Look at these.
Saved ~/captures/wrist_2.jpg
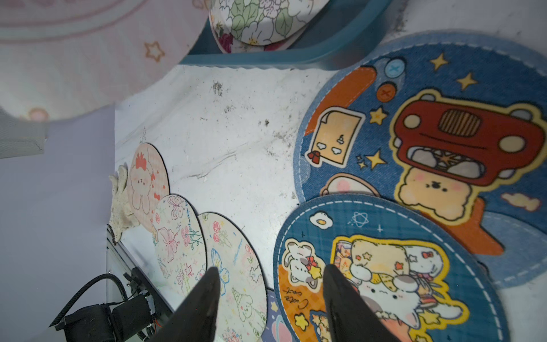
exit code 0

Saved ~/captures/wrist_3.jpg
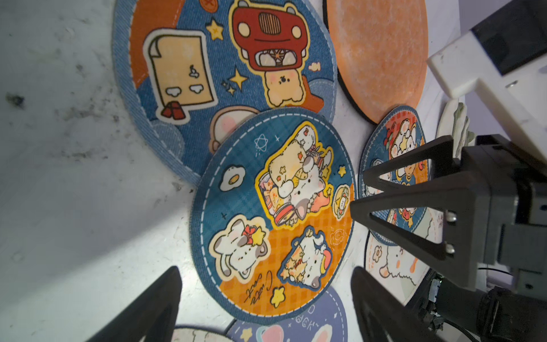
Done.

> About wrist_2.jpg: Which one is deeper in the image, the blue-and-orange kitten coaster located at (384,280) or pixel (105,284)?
Pixel (105,284).
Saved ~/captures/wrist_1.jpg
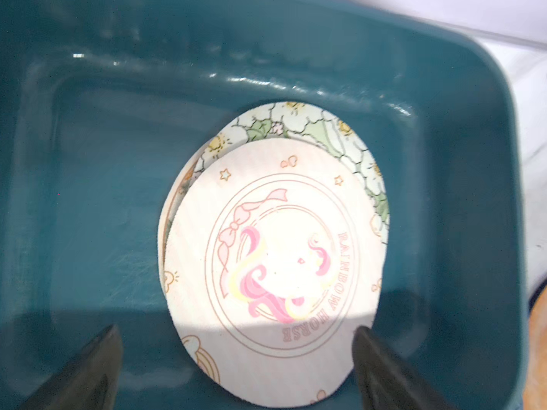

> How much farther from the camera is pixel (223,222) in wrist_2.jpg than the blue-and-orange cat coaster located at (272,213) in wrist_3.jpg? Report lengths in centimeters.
10.7 cm.
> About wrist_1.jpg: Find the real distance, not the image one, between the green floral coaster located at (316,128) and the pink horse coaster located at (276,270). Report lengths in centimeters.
11.4 cm.
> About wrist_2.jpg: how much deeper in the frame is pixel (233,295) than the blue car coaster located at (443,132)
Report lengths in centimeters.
13.4 cm.
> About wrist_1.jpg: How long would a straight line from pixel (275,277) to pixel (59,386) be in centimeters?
14.8 cm.
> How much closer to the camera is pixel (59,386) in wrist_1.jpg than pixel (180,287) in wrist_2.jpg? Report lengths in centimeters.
29.2 cm.
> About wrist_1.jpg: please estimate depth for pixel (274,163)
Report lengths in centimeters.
20.1 cm.
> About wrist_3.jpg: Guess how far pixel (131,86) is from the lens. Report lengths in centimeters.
11.4 cm.
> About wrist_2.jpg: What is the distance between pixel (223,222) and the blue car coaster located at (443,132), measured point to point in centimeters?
25.4 cm.
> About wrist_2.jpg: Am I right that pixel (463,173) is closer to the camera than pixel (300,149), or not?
Yes.
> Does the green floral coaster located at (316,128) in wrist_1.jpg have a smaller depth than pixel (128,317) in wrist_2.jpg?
Yes.
